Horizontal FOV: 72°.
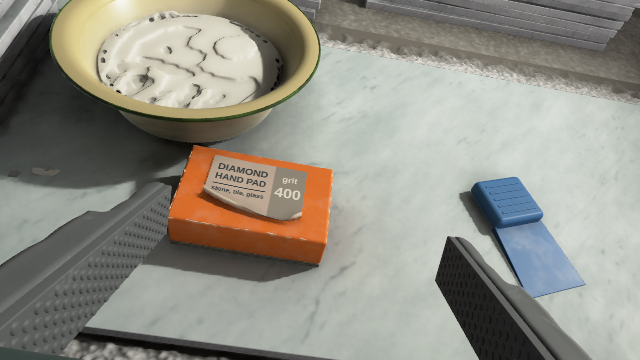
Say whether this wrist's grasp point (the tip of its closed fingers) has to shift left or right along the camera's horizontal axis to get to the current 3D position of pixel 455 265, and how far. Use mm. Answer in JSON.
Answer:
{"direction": "right", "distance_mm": 64}

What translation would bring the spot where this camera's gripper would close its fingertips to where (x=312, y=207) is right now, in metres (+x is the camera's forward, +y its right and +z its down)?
(0.067, 0.001, -0.008)

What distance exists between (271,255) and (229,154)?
0.072m

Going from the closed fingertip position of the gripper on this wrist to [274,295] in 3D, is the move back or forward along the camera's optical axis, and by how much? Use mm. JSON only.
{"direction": "forward", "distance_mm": 58}

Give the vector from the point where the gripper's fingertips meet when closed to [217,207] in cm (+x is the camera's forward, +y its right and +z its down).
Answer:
(5.5, -5.5, -0.9)

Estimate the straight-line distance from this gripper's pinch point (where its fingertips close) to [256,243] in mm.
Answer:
68

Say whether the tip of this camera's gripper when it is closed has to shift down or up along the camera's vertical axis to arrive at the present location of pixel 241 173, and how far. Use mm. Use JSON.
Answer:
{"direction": "up", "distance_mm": 30}

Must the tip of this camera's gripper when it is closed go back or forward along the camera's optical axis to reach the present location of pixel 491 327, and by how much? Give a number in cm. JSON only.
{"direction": "back", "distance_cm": 5.6}

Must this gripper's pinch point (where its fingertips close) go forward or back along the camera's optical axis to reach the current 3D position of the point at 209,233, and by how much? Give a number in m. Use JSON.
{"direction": "forward", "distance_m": 0.054}

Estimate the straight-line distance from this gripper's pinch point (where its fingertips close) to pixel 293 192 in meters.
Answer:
0.075

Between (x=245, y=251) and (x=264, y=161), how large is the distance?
0.197 ft

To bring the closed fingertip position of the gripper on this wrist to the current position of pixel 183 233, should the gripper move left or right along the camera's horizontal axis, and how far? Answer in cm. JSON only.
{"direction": "left", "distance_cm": 7.6}

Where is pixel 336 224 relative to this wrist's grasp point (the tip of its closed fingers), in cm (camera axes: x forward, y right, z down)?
(9.9, 1.7, 0.5)

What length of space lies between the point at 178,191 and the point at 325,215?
9.0cm

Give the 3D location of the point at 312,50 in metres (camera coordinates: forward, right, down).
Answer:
(0.338, -0.006, -0.099)

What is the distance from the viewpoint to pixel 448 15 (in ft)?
1.726

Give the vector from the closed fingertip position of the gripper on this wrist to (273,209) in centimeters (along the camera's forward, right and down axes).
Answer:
(6.1, -2.2, -0.8)

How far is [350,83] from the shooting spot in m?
0.410

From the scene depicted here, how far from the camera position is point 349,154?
35.1 centimetres

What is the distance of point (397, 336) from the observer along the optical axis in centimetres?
26.1
